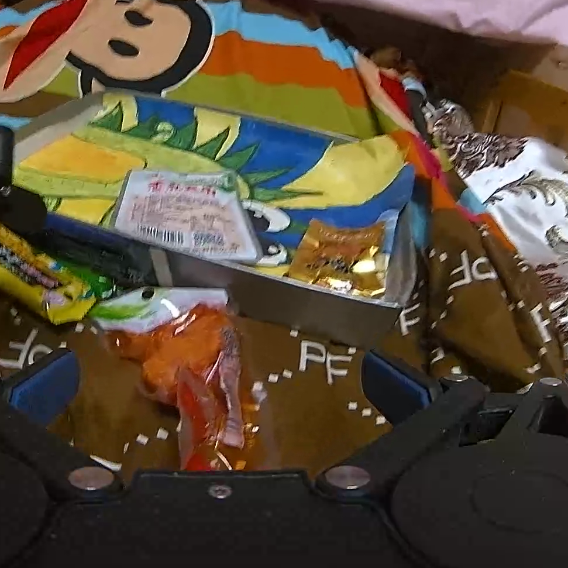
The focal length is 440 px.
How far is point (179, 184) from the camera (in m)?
0.350
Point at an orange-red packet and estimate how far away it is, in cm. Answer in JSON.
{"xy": [210, 370], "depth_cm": 17.1}
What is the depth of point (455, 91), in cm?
70.6
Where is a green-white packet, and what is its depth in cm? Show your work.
Position in the image: (151, 303)
Edges: (95, 326), (212, 288)
Size in pixels = sqrt((212 - 95)**2 + (326 - 288)**2) = 123 px
Actual size ~ 6.8 cm
Distance from the camera = focal length * actual size / size in pixels = 440 * 6.8 / 123 = 24.3 cm
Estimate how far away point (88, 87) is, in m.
0.498
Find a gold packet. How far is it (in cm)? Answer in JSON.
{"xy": [338, 259], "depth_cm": 27.6}
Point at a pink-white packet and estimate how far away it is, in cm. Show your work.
Position in the image: (186, 218)
Edges: (114, 207), (251, 219)
Size in pixels = sqrt((251 - 114)**2 + (219 - 207)**2) = 138 px
Actual size ~ 9.8 cm
Distance from the camera = focal length * actual size / size in pixels = 440 * 9.8 / 138 = 31.2 cm
